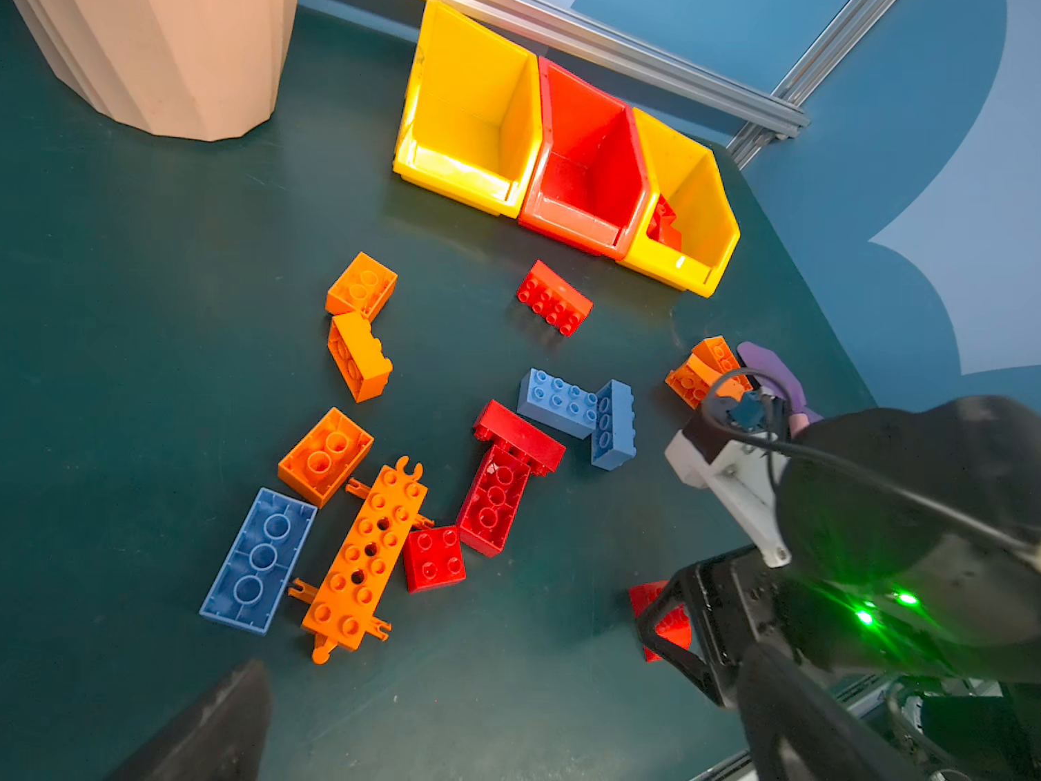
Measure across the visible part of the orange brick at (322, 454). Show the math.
Real size ≈ 3.4 cm
Edges: (303, 438), (348, 476)
Size in the image = √((348 − 303)² + (476 − 438)²) = 59 px
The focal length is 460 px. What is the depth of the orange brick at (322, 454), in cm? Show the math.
Depth = focal length × real size / size in the image = 460 × 3.4 / 59 = 26.5 cm
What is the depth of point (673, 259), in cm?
49.3
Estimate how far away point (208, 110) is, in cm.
34.0
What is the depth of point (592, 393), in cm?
41.9
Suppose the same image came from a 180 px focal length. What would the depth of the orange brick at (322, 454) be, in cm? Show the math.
Depth = focal length × real size / size in the image = 180 × 3.4 / 59 = 10.4 cm
